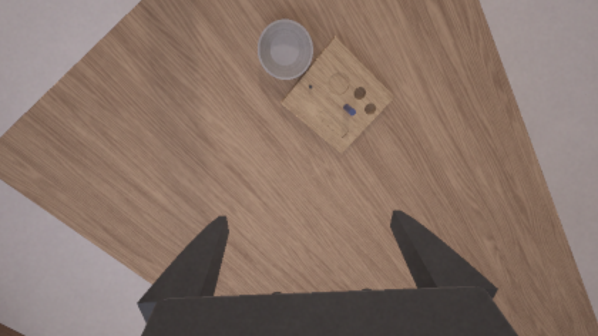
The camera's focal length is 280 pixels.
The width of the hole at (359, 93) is 22 millimetres.
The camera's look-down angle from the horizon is 66 degrees.
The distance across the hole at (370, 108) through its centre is 22 millimetres.
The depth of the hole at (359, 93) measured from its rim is 16 millimetres.
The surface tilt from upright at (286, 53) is 90 degrees.
